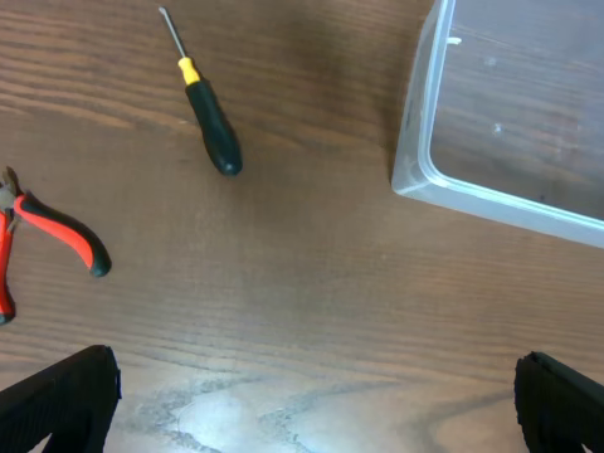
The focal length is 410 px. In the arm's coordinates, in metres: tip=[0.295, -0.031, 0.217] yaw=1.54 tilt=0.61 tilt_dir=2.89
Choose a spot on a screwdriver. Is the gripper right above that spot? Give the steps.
Screwdriver: pixel (222, 145)
Spot straight below the gripper: (272, 309)
Offset right in the picture ≈ -0.042 m
Offset up in the picture ≈ 0.125 m
Picture right, in the arm's axes = (cos(yaw), sin(yaw)) = (cos(1.54), sin(1.54)) = (0.031, 1.000)
Picture up, in the arm's axes = (-sin(yaw), cos(yaw)) = (-1.000, 0.031)
Move = offset right × picture right + offset up × picture up = -0.042 × (0.031, 1.000) + 0.125 × (-1.000, 0.031) = (-0.126, -0.038) m
Goal = tip + move = (0.295, -0.031) + (-0.126, -0.038) = (0.169, -0.069) m
Length of the move = √((-0.126)² + (-0.038)²) = 0.132 m
Lined up (within 0.02 m)? 0.132 ≥ 0.02, so no
